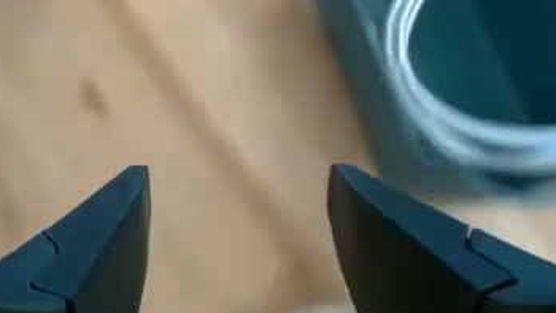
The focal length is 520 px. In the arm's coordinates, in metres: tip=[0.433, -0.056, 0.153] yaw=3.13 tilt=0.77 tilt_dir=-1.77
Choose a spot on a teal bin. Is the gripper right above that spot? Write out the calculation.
Teal bin: pixel (513, 50)
Spot straight below the gripper: (167, 268)
Error right in the image ~ 0.229 m
Error up in the image ~ 0.146 m
Image right, in the arm's axes = (cos(yaw), sin(yaw)) = (cos(3.13), sin(3.13)) = (-1.000, 0.012)
Image up, in the arm's axes = (-sin(yaw), cos(yaw)) = (-0.012, -1.000)
Move = error right * image right + error up * image up = 0.229 * (-1.000, 0.012) + 0.146 * (-0.012, -1.000) = (-0.231, -0.143) m
Target = tip + move = (0.433, -0.056) + (-0.231, -0.143) = (0.202, -0.199) m
Distance to move = sqrt((-0.231)**2 + (-0.143)**2) = 0.272 m
Lined up (within 0.02 m)? 0.272 >= 0.02, so no
